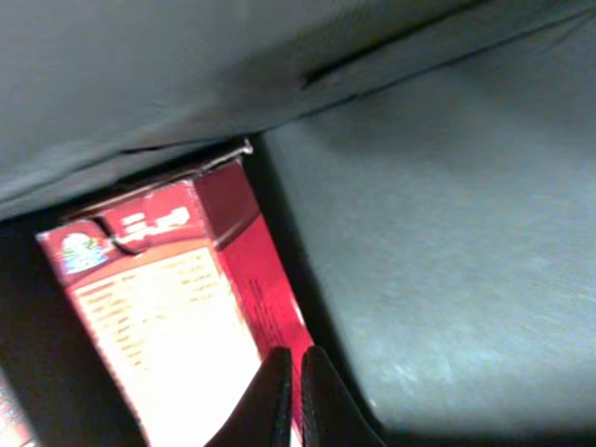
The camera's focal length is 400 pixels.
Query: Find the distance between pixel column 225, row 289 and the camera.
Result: Roughly 4.8 in
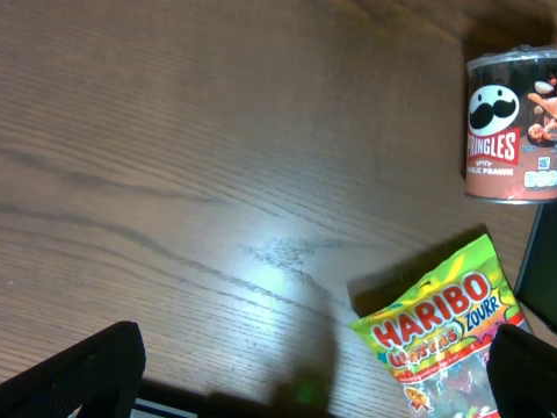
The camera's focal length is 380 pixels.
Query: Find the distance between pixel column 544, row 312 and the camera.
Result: Roughly 10.9 in
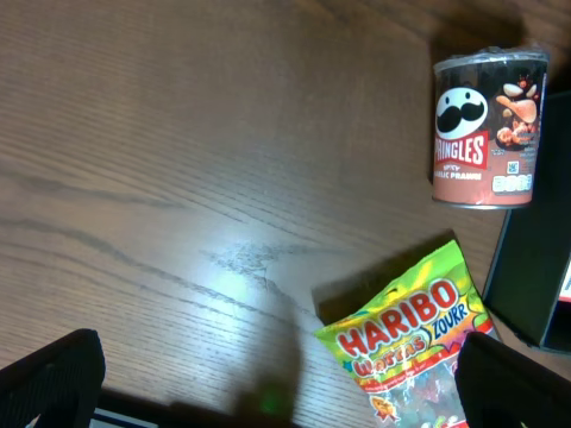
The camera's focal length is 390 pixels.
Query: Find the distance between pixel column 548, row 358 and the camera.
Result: Roughly 13.9 in
